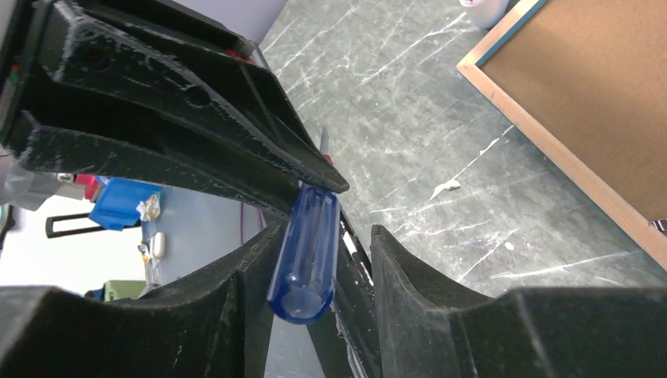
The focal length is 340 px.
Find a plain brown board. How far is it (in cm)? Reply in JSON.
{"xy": [577, 67], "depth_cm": 28.2}
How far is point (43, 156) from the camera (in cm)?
11.8
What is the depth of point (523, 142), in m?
0.307
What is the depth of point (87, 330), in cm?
3.8
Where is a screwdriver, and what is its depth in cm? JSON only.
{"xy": [300, 295], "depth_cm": 11.0}
